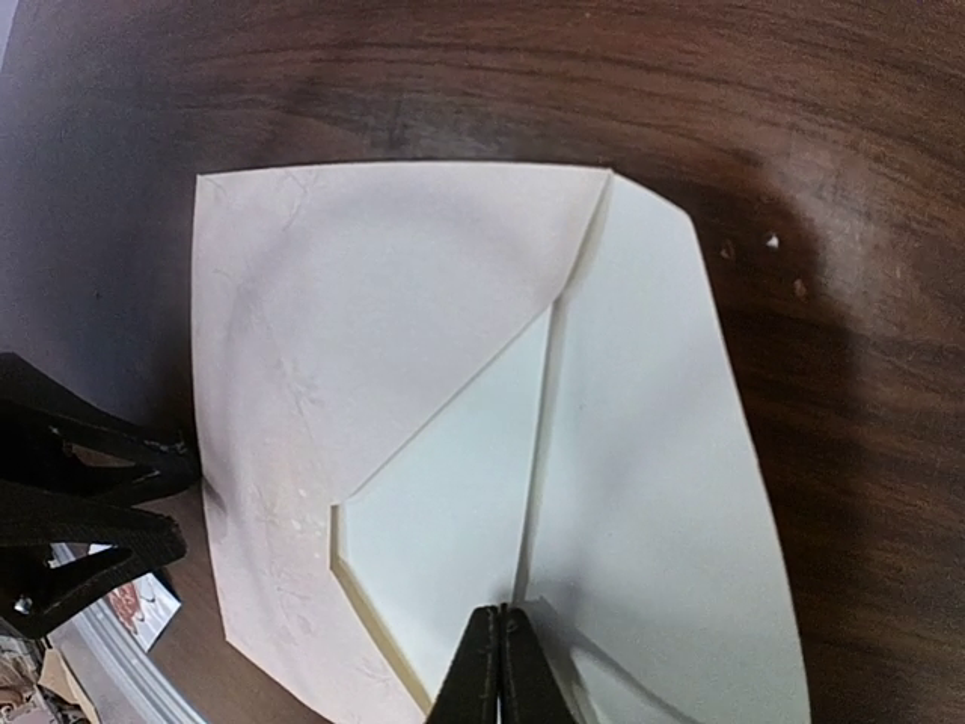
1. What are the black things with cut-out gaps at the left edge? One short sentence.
They look like the fingers of the gripper.
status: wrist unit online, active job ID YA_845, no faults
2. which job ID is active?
YA_845
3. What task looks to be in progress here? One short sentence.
The gripper seems to be handling or folding a sheet of paper or an envelope.
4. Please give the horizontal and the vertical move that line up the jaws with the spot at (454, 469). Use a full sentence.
For a straight-on approach to the spot at (454, 469), shift the end effector 0.3 inches to the left and 1.3 inches up.
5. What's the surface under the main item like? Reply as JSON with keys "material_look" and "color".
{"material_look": "wood grain", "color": "dark brown"}
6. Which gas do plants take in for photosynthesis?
Carbon dioxide
